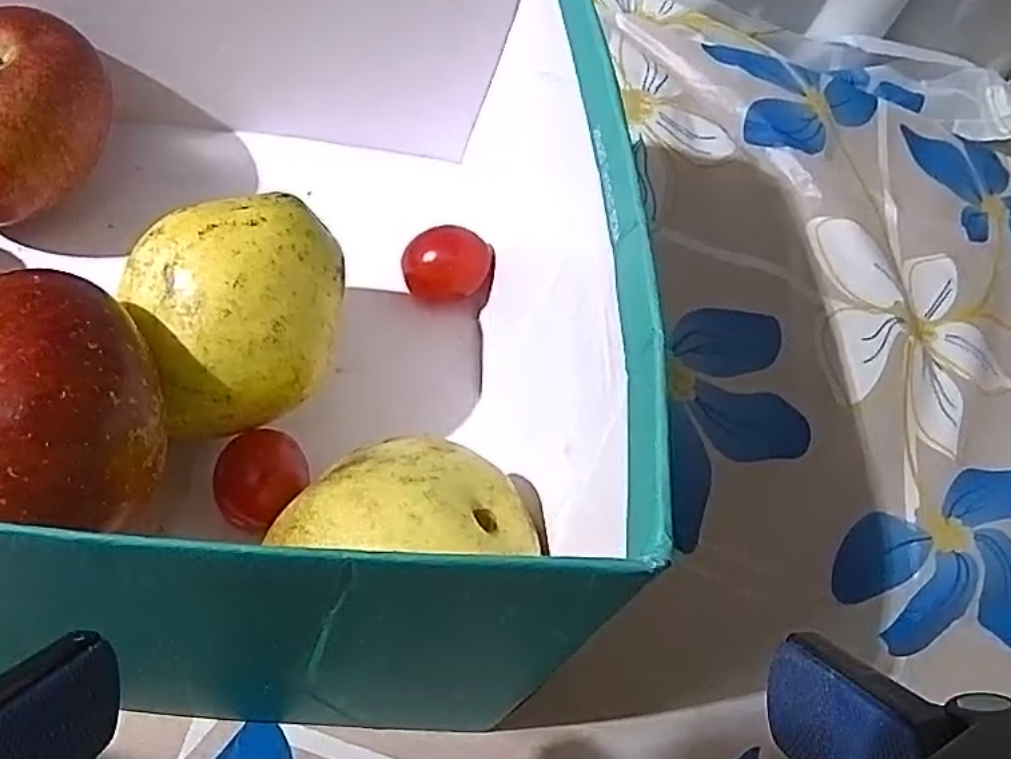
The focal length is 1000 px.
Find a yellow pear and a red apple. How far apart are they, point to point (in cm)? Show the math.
Yellow pear: pixel (229, 285), depth ≈ 23.4 cm
Red apple: pixel (14, 98), depth ≈ 25.2 cm
Gap in the image plane ≈ 8.9 cm
Depth gap = 25.2 − 23.4 = 1.8 cm
Distance = √(gap in the image plane² + depth gap²) = √(8.9² + 1.8²) = 9.1 cm
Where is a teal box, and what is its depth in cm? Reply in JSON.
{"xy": [393, 56], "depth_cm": 31.0}
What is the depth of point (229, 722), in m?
0.23
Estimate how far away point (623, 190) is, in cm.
21.0
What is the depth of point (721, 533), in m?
0.30
